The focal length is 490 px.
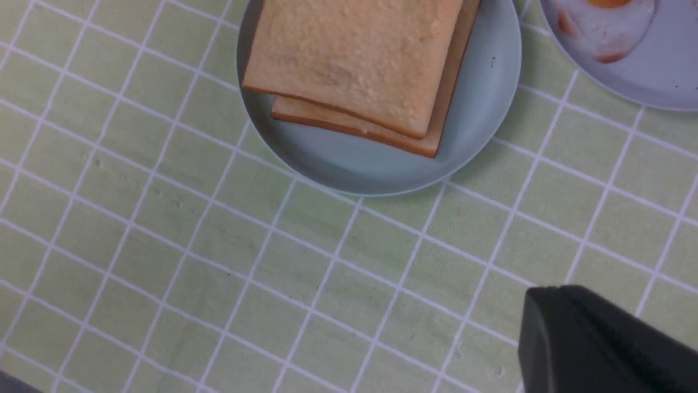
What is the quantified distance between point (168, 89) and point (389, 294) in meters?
0.215

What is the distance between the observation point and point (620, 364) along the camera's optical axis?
0.276 ft

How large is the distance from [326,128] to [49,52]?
0.219 metres

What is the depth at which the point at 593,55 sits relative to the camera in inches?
12.72

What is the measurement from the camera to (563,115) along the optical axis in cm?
33.0

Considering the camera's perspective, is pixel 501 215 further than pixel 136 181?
No

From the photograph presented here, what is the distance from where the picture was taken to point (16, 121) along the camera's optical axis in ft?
1.206

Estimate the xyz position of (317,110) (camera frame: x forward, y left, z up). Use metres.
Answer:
(0.328, 0.028, 0.063)

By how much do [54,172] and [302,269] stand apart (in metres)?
0.197

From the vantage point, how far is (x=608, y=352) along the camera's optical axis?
3.42 inches

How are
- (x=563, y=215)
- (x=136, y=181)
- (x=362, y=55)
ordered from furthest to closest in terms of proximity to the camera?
(x=136, y=181) → (x=563, y=215) → (x=362, y=55)

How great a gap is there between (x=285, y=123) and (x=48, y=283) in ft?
0.678

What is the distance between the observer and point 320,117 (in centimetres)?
32.8

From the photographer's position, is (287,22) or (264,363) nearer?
(287,22)

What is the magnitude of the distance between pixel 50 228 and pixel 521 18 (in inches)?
14.31

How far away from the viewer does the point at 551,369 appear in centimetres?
8.5

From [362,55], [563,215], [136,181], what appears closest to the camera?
[362,55]

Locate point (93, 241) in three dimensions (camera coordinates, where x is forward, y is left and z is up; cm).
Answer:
(35.6, 19.1, -2.6)

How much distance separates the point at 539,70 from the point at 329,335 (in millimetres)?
228

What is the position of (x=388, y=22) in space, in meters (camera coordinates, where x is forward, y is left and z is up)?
(0.302, -0.018, 0.112)

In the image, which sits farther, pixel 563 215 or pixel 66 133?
pixel 66 133

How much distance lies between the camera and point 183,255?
34.9cm

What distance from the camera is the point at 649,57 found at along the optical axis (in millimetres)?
324
